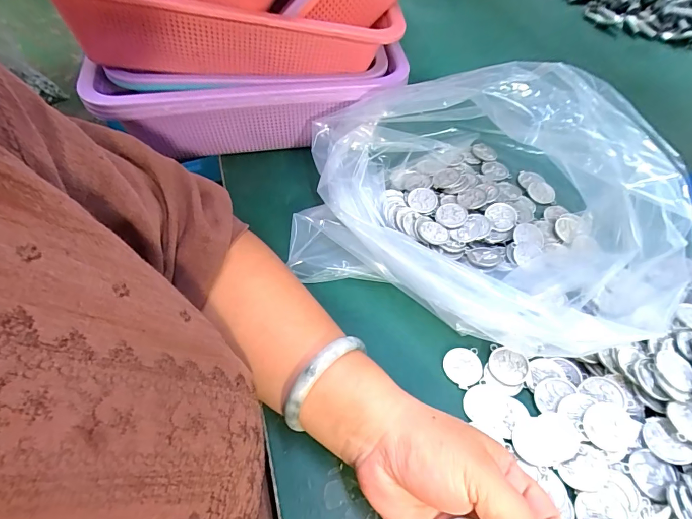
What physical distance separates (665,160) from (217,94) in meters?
0.349

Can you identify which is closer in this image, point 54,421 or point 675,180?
point 54,421

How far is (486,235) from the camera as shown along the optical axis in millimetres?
371

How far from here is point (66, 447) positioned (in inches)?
5.42

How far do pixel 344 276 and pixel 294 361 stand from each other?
12.1 cm

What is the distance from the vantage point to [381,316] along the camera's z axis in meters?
0.335

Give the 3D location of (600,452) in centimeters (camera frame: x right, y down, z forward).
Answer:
(16.8, 12.7, 25.6)

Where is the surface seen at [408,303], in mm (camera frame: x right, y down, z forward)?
(53, 38, 336)

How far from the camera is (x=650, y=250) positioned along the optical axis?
0.276m

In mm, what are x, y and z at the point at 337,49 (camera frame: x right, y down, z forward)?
(-7, -187, 357)

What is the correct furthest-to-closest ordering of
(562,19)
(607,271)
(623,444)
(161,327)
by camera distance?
(562,19)
(607,271)
(623,444)
(161,327)

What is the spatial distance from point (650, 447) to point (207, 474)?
0.901ft

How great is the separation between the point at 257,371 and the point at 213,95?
0.244 m

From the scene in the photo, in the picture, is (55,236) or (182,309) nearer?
(55,236)

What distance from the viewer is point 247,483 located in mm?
195

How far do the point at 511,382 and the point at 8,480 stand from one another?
287 mm

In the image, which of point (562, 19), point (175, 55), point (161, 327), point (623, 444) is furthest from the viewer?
point (562, 19)

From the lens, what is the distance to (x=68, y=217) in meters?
0.156

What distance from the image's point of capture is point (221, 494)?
6.97 inches

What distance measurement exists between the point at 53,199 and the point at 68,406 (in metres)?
0.076

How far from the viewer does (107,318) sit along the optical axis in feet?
0.534

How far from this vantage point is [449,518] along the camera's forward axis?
21.6 cm

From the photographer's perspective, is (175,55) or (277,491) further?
(175,55)
